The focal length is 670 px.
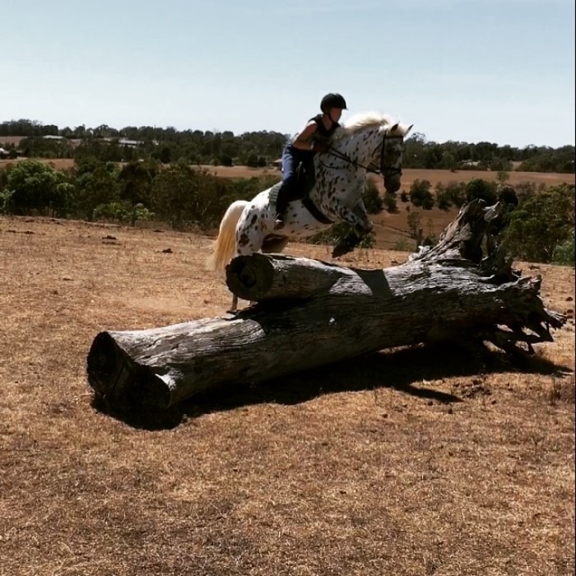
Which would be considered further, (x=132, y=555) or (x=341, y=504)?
(x=341, y=504)

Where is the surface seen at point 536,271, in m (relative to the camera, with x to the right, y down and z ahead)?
(4.88, -0.33, 13.24)

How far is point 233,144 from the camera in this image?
49.0 feet

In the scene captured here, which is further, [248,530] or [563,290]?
[563,290]

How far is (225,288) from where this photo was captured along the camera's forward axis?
31.3 ft

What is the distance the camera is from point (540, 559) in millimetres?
3320

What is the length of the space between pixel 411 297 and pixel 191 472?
10.9 feet

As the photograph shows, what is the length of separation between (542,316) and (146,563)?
5.39 m

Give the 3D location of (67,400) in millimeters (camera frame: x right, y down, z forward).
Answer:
(-1641, 837, 5031)

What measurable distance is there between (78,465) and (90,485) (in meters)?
0.28

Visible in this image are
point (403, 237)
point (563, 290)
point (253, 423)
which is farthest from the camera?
point (403, 237)

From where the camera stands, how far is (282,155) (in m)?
6.84

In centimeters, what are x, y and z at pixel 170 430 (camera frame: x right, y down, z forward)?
(-81, 99, 466)

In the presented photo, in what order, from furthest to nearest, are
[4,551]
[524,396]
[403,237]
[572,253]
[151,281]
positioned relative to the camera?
[403,237] > [572,253] > [151,281] > [524,396] > [4,551]

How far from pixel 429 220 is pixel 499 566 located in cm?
3341

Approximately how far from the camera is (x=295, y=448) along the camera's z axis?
451 centimetres

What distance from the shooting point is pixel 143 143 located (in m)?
6.22

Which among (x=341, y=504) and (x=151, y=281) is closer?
(x=341, y=504)

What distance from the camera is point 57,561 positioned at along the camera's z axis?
3.05m

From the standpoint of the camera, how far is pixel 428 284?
6801mm

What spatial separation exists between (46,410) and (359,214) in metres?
3.50

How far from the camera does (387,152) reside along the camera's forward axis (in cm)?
651

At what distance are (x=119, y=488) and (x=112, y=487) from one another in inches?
1.7
